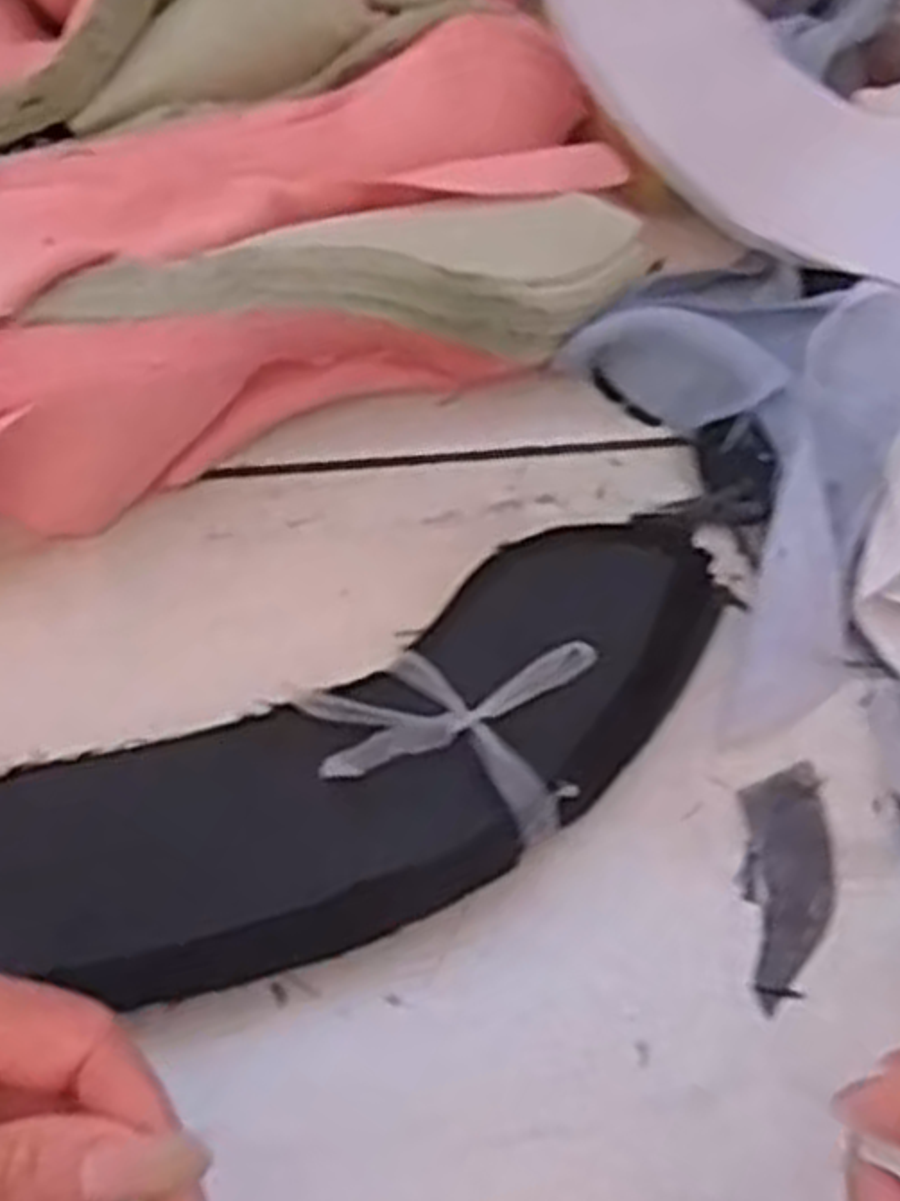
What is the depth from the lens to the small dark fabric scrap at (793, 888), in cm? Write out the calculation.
Opposite edges: (768, 775), (796, 999)
Physical span across the line of sight ≈ 6.4 cm
Span in pixels = √((796 - 768)² + (999 - 775)²) = 226 px
Focal length ≈ 1410 px
Depth = focal length × physical span / span in pixels = 1410 × 6.4 / 226 = 39.9 cm
